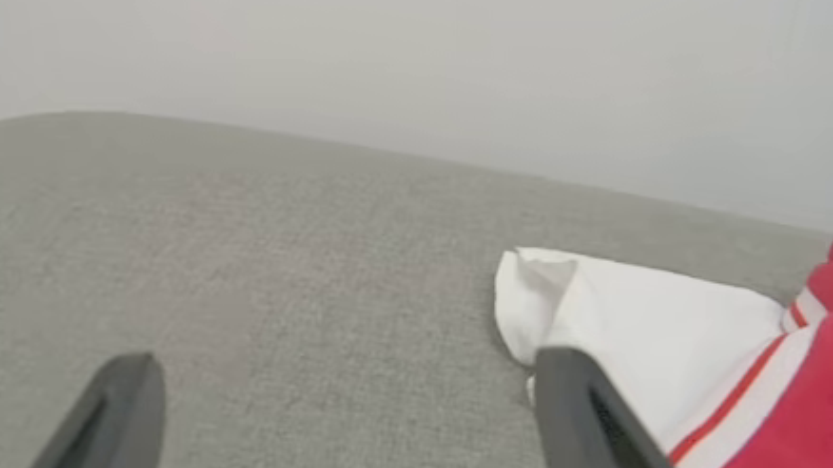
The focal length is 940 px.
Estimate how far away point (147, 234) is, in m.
0.40
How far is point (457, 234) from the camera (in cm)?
41.6
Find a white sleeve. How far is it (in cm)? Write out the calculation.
Position in the image: (678, 331)
Opposite edges: (497, 322), (740, 376)
Apparent size = √((740 - 497)² + (376 - 322)²) = 249 px
Real size ≈ 8.6 cm
Distance from the camera = focal length × real size / apparent size = 940 × 8.6 / 249 = 32.5 cm
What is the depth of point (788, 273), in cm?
40.7
